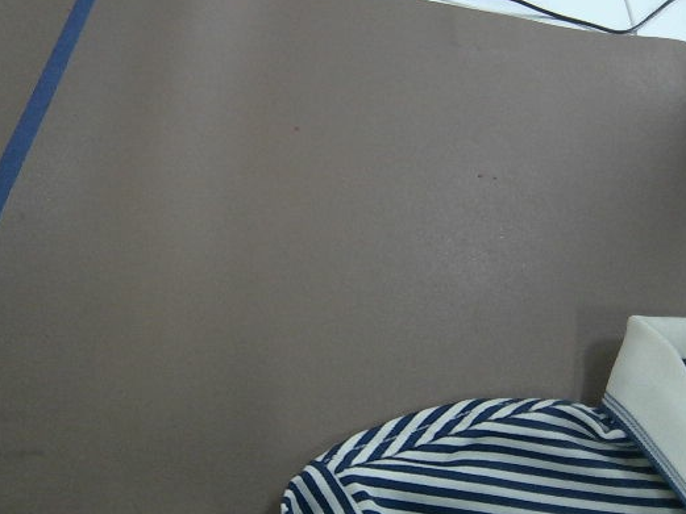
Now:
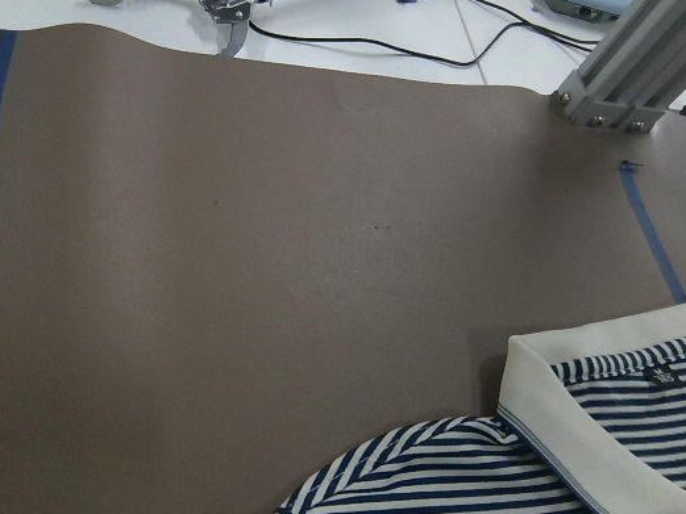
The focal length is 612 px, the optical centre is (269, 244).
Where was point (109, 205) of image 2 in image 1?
[183, 118]
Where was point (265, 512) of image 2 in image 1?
[298, 461]
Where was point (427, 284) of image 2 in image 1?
[533, 246]
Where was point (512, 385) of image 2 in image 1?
[627, 373]
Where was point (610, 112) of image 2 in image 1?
out of view
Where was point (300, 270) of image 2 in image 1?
[382, 209]
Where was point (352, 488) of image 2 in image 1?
[404, 456]
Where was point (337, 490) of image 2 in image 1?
[386, 455]
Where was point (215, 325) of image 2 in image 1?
[275, 254]
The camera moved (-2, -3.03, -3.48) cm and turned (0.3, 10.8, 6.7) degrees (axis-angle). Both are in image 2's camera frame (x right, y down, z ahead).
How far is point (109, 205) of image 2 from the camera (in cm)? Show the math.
In image 1: (183, 118)
Lens distortion: small
Corrected for the turn = (183, 118) rotated by (-0.3, -10.8, -6.7) degrees = (46, 134)
Shift in y = 134 − 205 = -71 px
Pixels from centre = 134 − 244 = -110 px
Depth = (focal length × move down − pixels from centre × move ahead) ÷ shift = (612 × (-3.03) − (-110) × (-3.48)) ÷ (-71) = (-1854.36 − 382.8) ÷ (-71) = -2237.16 ÷ (-71) = 31.5 cm
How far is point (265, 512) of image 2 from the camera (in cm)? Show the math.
In image 1: (298, 461)
Lens distortion: small
Corrected for the turn = (298, 461) rotated by (-0.3, -10.8, -6.7) degrees = (208, 468)
Shift in x = 208 − 265 = -57 px
Pixels from centre = 208 − 269 = -61 px
Depth = (focal length × move right − pixels from centre × move ahead) ÷ shift = (612 × (-2) − (-61) × (-3.48)) ÷ (-57) = (-1224 − 212.28) ÷ (-57) = -1436.28 ÷ (-57) = 25.2 cm
